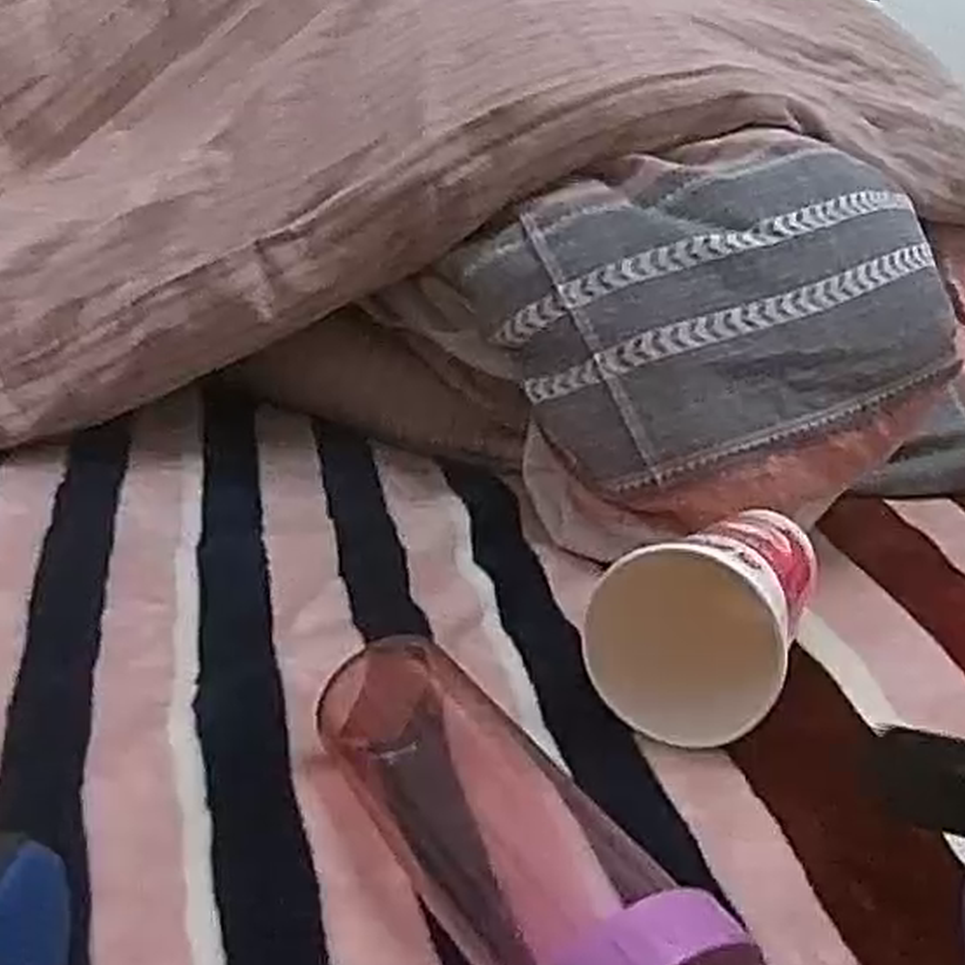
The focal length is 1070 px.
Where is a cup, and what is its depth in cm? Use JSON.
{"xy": [708, 633], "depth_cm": 40.5}
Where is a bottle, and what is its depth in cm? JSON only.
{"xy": [525, 868], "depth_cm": 29.1}
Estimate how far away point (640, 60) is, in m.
0.573
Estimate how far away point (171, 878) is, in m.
0.310
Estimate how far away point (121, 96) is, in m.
0.625
